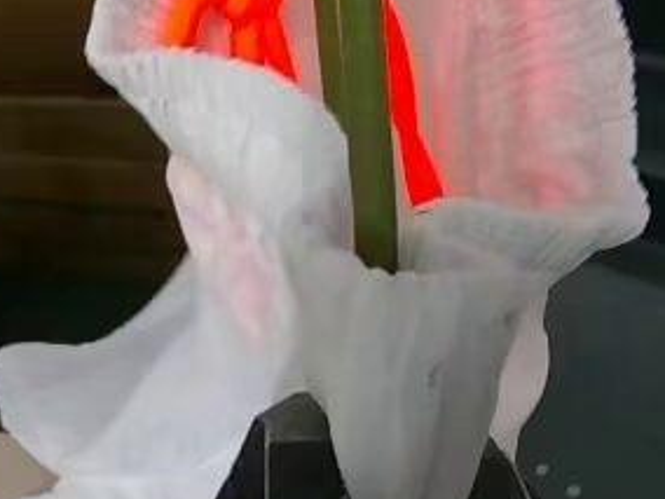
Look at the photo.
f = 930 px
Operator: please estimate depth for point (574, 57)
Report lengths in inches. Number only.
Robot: 4.2
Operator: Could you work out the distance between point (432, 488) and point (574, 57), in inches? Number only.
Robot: 2.3
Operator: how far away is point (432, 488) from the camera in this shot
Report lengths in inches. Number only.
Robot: 2.6
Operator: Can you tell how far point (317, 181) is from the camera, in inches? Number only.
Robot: 3.4
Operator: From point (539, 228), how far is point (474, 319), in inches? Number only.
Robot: 0.7
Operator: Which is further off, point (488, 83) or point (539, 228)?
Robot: point (488, 83)
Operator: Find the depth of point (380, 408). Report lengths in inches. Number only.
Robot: 2.7
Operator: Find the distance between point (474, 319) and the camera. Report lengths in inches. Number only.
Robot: 2.7
